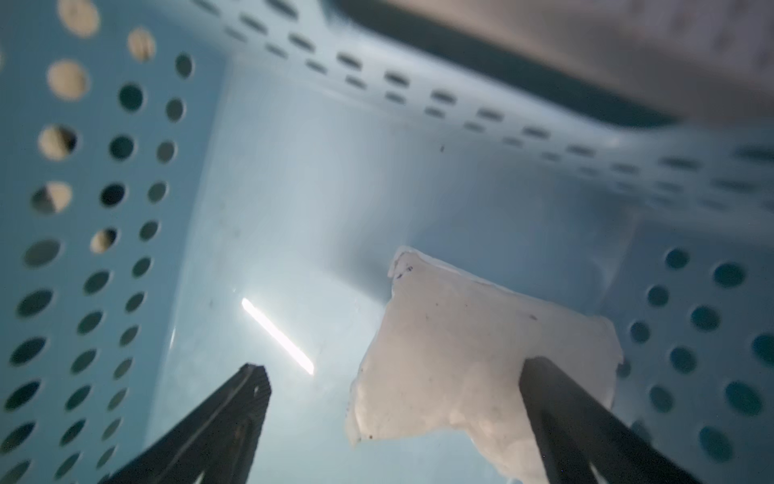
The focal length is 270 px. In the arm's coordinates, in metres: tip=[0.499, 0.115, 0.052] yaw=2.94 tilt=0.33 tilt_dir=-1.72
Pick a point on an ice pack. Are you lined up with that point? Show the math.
Ice pack: at (452, 355)
Spot straight below the gripper: (389, 381)
Offset right in the picture: about 0.022 m
Offset up in the picture: about 0.010 m
Picture right, in the arm's axes = (cos(yaw), sin(yaw)) = (cos(2.94), sin(2.94)) = (-0.980, 0.200)
Picture up, in the arm's axes = (-sin(yaw), cos(yaw)) = (-0.200, -0.980)
Move = offset right * picture right + offset up * picture up = 0.022 * (-0.980, 0.200) + 0.010 * (-0.200, -0.980) = (-0.024, -0.005) m
Goal = tip + move = (0.499, 0.115) + (-0.024, -0.005) = (0.475, 0.110) m
Distance to move = sqrt((-0.024)^2 + (-0.005)^2) = 0.025 m
Lined up (within 0.02 m)? 0.025 >= 0.02, so no
